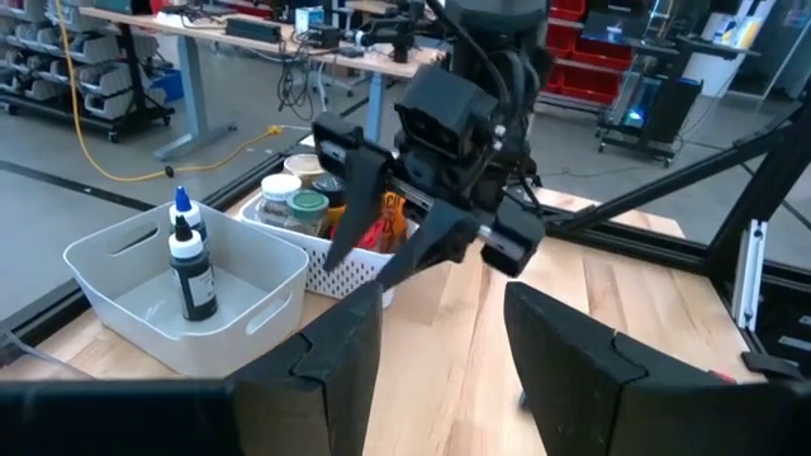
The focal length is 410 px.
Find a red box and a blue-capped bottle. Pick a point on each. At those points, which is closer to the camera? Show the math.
Red box: pixel (589, 84), depth ≈ 416.4 cm
Blue-capped bottle: pixel (184, 208), depth ≈ 41.0 cm
Compare the depths: 41.0 < 416.4
Closer to the camera: blue-capped bottle
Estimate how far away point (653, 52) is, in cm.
345.8
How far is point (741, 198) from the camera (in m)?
0.58
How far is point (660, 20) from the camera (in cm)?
368.3
